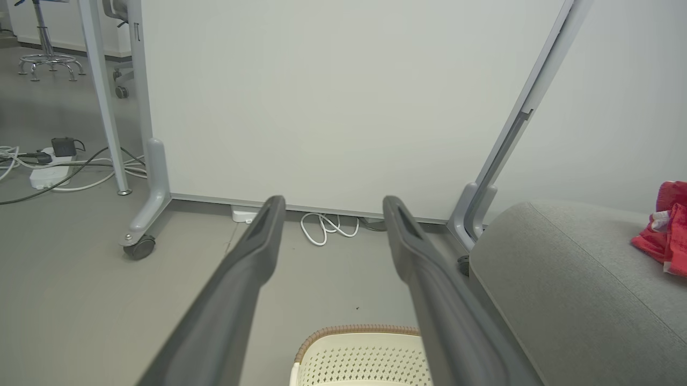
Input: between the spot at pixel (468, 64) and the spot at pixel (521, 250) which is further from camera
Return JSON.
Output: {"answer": "spot at pixel (468, 64)"}
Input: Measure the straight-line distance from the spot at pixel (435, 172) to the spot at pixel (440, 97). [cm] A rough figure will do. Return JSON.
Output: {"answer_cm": 24}
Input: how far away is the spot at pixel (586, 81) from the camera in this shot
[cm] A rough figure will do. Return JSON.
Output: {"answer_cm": 72}
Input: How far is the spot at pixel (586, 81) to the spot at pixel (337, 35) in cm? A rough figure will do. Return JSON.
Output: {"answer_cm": 72}
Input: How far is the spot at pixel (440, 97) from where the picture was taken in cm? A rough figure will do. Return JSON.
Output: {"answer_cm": 71}
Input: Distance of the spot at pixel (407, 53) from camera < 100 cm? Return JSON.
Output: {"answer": true}
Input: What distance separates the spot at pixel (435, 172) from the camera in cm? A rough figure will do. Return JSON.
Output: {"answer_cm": 83}
